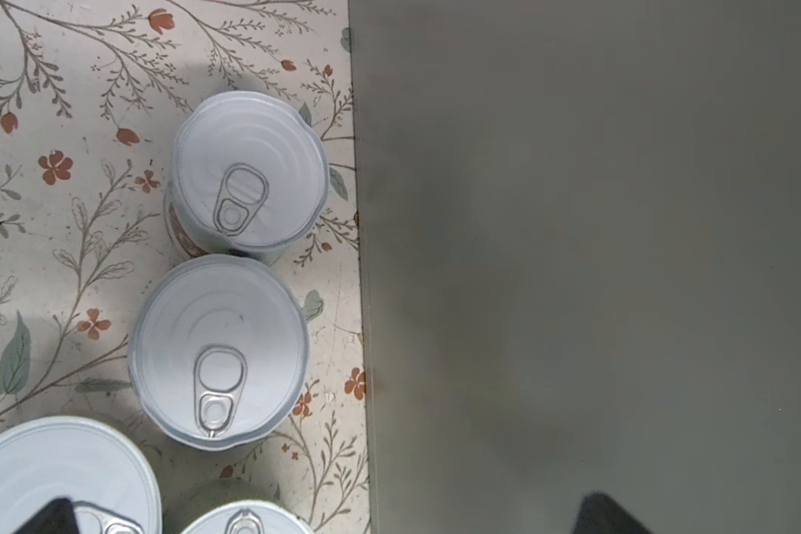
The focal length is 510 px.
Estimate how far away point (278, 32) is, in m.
0.33
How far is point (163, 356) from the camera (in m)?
0.21
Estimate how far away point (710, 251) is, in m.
0.12
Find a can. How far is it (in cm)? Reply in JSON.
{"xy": [248, 185], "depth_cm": 23.7}
